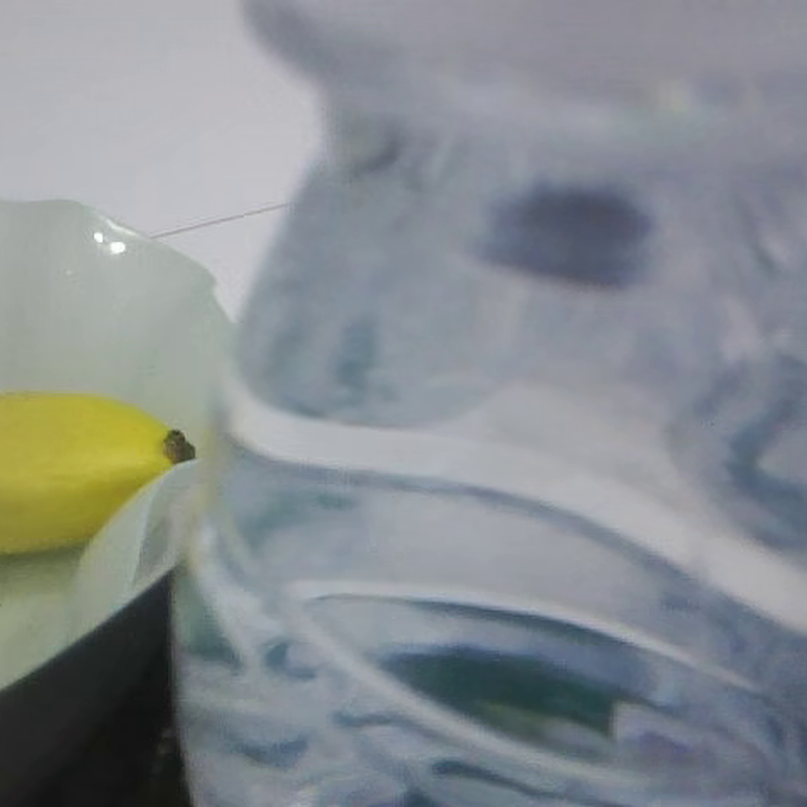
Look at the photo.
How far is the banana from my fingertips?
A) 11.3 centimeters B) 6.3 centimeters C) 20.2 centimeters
A
